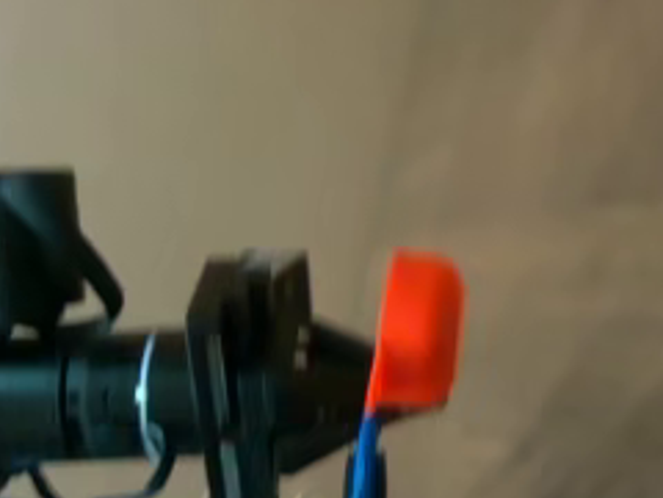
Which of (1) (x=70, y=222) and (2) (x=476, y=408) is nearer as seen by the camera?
(1) (x=70, y=222)

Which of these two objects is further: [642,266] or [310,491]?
[310,491]

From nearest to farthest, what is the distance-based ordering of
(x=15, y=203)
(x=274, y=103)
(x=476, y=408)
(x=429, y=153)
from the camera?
(x=15, y=203), (x=476, y=408), (x=429, y=153), (x=274, y=103)

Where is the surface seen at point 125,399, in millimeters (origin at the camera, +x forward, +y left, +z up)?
(360, 82, -61)

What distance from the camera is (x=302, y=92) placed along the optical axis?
3.232 feet

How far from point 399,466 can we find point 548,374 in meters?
0.213

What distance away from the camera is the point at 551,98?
2.225 feet

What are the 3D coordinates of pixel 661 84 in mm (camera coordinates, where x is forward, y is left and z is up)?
(533, -197, 97)

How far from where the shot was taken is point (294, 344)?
0.383m

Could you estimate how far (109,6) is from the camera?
92.6 centimetres

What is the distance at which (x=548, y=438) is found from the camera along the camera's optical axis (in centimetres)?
52.9

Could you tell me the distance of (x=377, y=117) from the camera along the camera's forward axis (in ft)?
3.309

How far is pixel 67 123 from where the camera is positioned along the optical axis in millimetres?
911

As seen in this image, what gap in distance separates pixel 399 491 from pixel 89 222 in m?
0.425

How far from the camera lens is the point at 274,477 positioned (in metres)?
0.364

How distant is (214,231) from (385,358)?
0.622 m

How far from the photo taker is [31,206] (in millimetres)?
362

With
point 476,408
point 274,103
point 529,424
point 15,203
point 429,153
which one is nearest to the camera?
point 15,203

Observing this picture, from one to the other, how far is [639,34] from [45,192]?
0.396m

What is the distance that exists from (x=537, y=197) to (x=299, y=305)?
0.978ft

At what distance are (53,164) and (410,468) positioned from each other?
474 mm

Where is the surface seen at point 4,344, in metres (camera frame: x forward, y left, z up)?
(0.374, 0.136, -0.040)

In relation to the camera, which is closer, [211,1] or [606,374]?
[606,374]
